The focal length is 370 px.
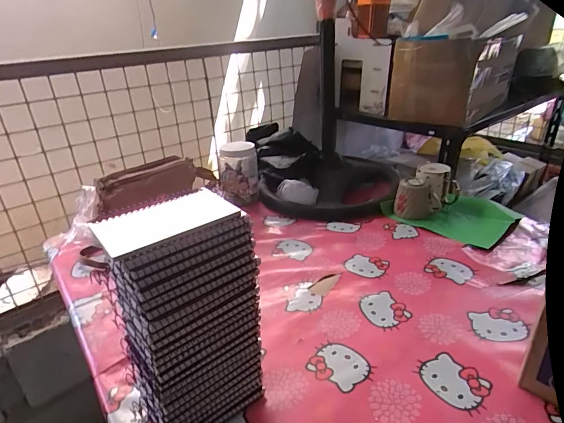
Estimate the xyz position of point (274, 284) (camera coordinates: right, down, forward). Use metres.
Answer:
(-0.013, 0.136, 0.695)

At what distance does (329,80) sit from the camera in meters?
1.159

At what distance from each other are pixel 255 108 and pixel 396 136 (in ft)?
2.329

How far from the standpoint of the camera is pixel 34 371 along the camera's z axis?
95.9cm

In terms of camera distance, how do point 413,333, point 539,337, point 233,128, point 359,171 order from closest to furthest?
point 539,337 < point 413,333 < point 359,171 < point 233,128

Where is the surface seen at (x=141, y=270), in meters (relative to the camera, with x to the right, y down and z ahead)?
(-0.125, 0.052, 0.332)

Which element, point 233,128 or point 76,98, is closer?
point 76,98

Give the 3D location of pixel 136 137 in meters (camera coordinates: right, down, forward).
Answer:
(-0.379, -0.192, 0.974)

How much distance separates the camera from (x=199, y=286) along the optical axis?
377 mm

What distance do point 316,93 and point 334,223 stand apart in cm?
54.7

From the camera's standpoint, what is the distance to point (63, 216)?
0.910 m

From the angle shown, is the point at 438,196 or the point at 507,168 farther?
the point at 507,168

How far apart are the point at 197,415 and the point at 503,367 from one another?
406 millimetres

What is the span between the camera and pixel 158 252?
0.340 meters

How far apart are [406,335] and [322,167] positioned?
1.795ft

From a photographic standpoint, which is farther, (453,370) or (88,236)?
(88,236)

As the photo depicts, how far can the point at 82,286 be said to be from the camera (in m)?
0.733

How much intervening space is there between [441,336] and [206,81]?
84.9cm

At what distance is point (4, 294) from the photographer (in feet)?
2.977

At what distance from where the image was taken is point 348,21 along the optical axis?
1123mm

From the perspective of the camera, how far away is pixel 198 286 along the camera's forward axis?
0.377m

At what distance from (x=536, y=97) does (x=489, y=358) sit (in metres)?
1.126

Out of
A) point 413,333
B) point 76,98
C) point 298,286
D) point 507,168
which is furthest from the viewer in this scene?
point 507,168
